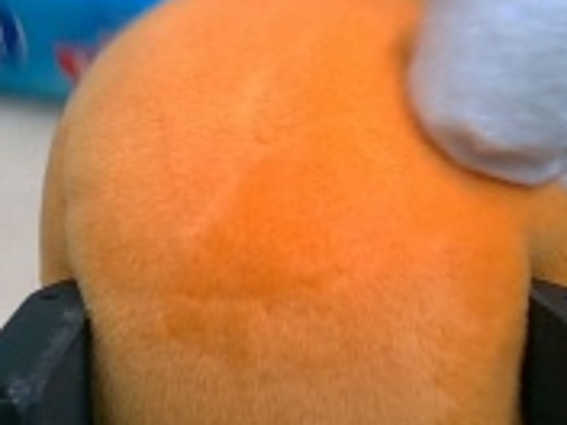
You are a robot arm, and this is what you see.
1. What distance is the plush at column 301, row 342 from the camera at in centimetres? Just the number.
7.5
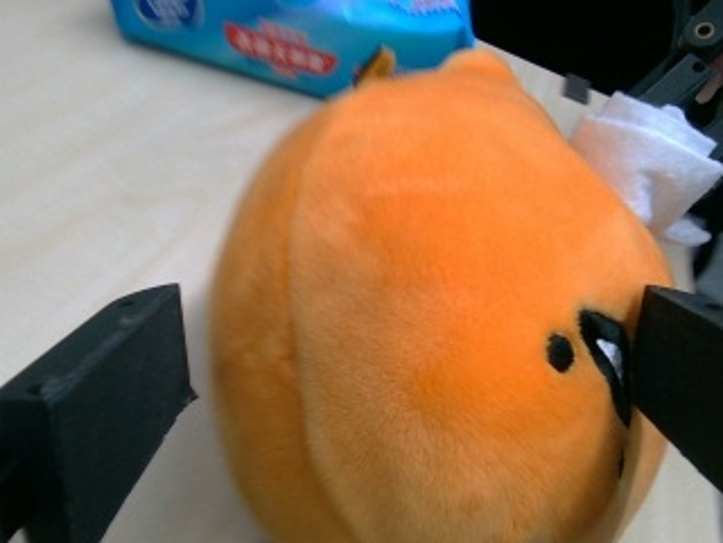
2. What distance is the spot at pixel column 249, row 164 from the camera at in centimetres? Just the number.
23.2
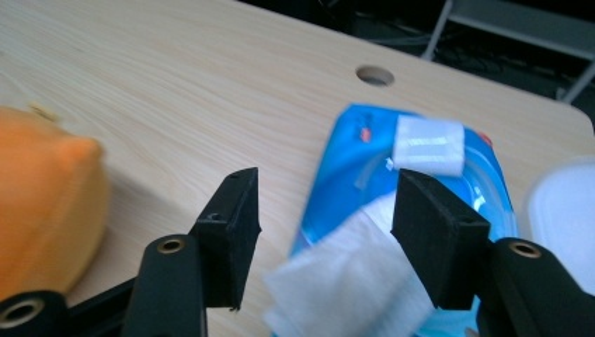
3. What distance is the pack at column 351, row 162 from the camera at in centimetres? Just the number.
18.8
